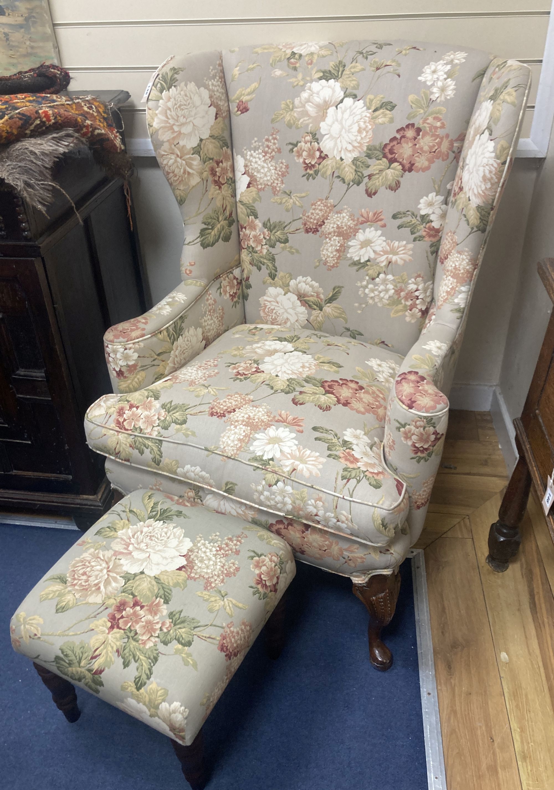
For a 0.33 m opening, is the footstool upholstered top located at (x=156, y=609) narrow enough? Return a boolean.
false
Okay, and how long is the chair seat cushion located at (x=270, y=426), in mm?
518 mm
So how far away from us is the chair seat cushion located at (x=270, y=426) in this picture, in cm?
145.3 cm
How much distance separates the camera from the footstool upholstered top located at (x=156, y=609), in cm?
128.6 cm
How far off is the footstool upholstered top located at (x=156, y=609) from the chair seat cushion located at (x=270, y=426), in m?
0.369 m
